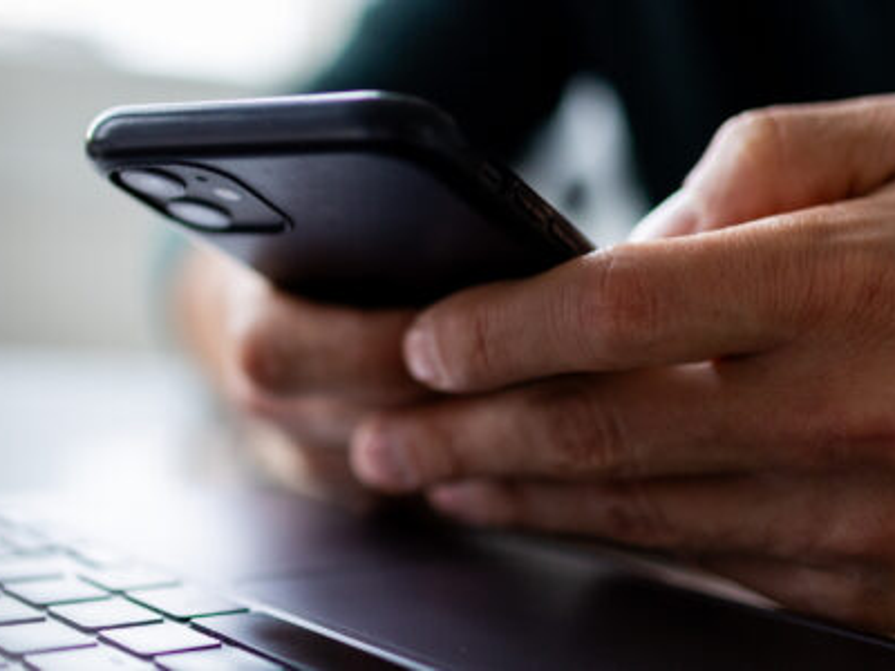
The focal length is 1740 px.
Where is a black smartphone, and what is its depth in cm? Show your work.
Position in the image: (336, 195)
Endpoints: (86, 142), (587, 249)
Size in the image = √((587 − 86)² + (249 − 142)²) = 512 px
Real size ≈ 9.8 cm
Depth = focal length × real size ÷ size in the image = 1740 × 9.8 ÷ 512 = 33.3 cm
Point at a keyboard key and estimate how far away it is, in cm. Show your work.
Position in the image: (159, 638)
Endpoints: (104, 638), (220, 643)
Size in the image = √((220 − 104)² + (643 − 638)²) = 116 px
Real size ≈ 2.2 cm
Depth = focal length × real size ÷ size in the image = 1740 × 2.2 ÷ 116 = 33.0 cm
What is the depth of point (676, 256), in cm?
35.4
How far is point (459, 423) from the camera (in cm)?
43.2
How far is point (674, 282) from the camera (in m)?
0.35
